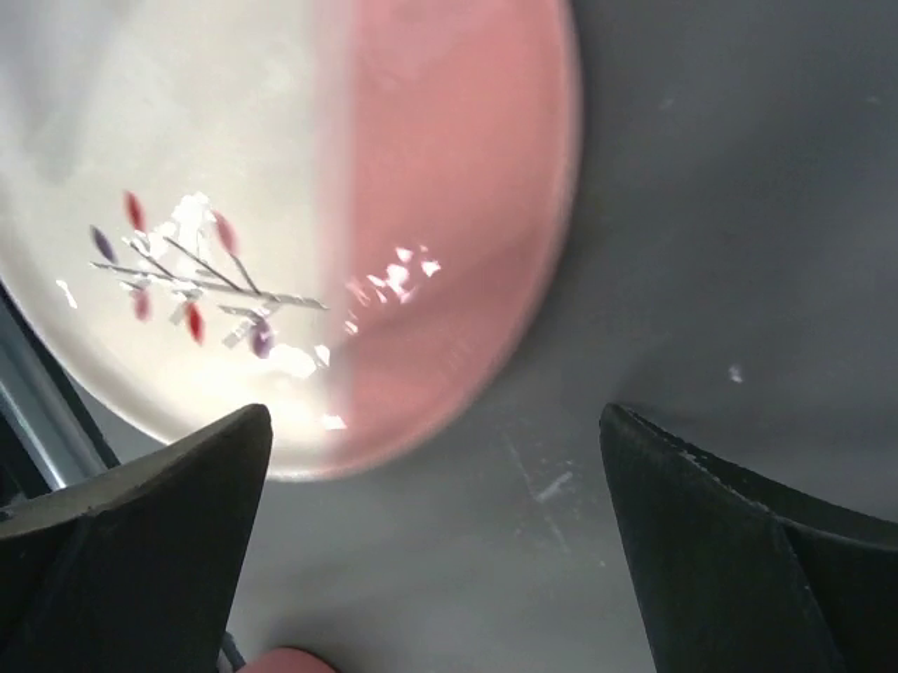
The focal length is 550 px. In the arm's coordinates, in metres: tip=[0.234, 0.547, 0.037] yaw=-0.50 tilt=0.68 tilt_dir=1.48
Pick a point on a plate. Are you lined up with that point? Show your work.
Plate: pixel (295, 206)
Where the gripper would land if lowered vertically: (449, 399)
Gap right in the image ≈ -0.046 m
Gap up in the image ≈ 0.053 m
Image right, in the arm's axes = (cos(yaw), sin(yaw)) = (cos(-0.50), sin(-0.50)) = (0.878, -0.479)
Image up, in the arm's axes = (-sin(yaw), cos(yaw)) = (0.479, 0.878)
Move = gap right * image right + gap up * image up = -0.046 * (0.878, -0.479) + 0.053 * (0.479, 0.878) = (-0.015, 0.069) m
Target = tip + move = (0.234, 0.547) + (-0.015, 0.069) = (0.219, 0.616) m
Distance to move = sqrt((-0.015)^2 + 0.069^2) = 0.071 m
Lined up (within 0.02 m)? 0.071 >= 0.02, so no
